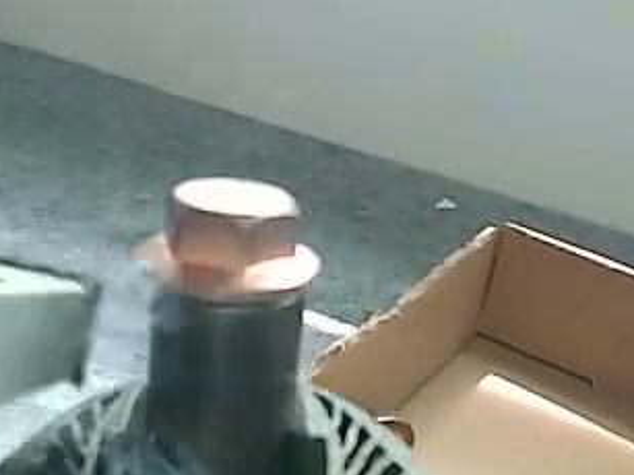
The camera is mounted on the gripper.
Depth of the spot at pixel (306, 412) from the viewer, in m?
0.118 m.
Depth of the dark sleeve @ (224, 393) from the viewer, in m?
0.106 m.
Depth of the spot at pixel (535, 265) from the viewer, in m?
0.355 m.
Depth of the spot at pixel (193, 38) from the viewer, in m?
0.554 m.
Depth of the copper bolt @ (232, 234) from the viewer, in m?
0.101 m.
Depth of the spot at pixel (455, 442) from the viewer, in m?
0.325 m.
